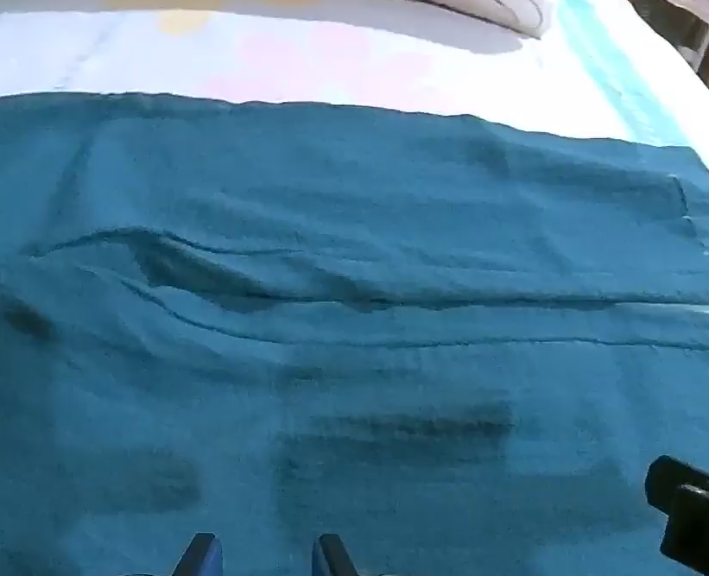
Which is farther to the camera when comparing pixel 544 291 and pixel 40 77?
pixel 40 77

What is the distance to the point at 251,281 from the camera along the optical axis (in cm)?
34.9

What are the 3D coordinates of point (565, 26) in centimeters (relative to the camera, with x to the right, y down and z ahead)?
(31.0, -38.8, 84.8)

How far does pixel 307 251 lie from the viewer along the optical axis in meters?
0.380

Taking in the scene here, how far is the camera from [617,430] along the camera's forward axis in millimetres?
349

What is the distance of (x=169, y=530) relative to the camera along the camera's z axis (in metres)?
0.251

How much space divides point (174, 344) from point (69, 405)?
62 mm

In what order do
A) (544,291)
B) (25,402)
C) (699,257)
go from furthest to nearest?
(699,257), (544,291), (25,402)

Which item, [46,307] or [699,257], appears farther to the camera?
[699,257]

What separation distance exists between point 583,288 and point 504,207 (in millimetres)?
89

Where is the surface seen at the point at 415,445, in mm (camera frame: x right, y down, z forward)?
(31, 77, 313)

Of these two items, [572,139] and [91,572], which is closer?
[91,572]

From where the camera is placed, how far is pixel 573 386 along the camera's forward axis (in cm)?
36.3

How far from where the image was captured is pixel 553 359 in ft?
1.221

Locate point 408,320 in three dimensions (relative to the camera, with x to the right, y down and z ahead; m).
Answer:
(0.031, 0.018, 0.367)

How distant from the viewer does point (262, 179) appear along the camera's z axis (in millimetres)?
435

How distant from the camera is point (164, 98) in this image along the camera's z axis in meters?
0.486

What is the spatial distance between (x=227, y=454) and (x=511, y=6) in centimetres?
68.5

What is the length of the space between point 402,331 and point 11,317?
0.209 metres

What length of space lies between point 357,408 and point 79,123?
29.7 cm

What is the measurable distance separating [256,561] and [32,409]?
4.94 inches

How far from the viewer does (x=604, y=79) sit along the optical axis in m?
0.724

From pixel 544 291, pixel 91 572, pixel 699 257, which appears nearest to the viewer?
pixel 91 572
